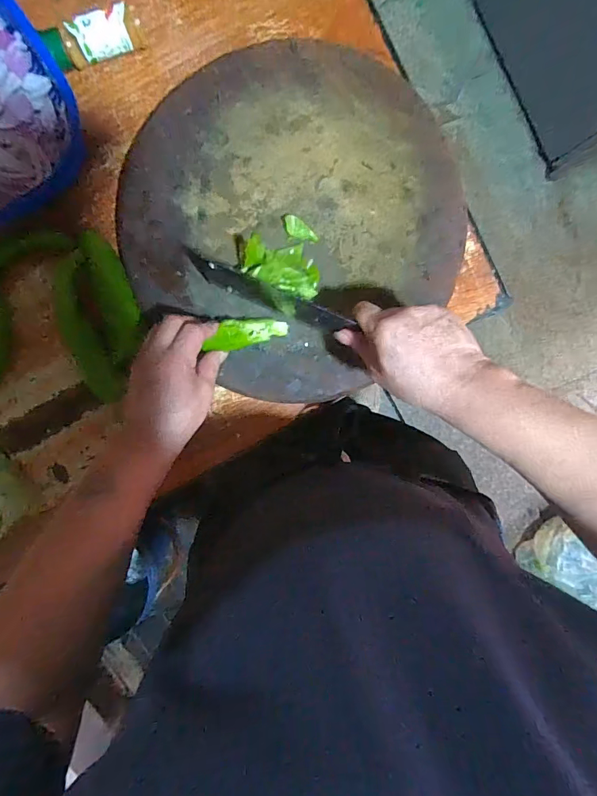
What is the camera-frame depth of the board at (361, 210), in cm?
45.6
